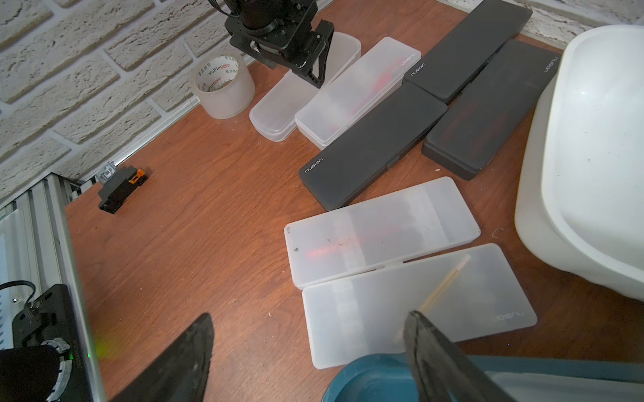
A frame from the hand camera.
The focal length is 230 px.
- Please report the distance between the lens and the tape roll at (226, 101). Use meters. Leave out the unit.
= 0.366
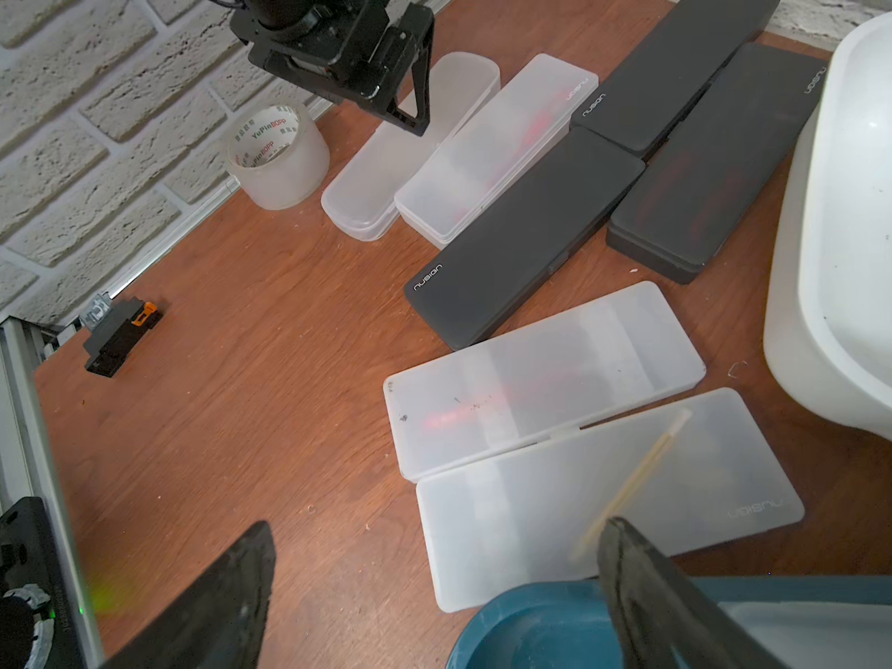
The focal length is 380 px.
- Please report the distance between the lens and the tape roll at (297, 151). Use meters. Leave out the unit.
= 0.364
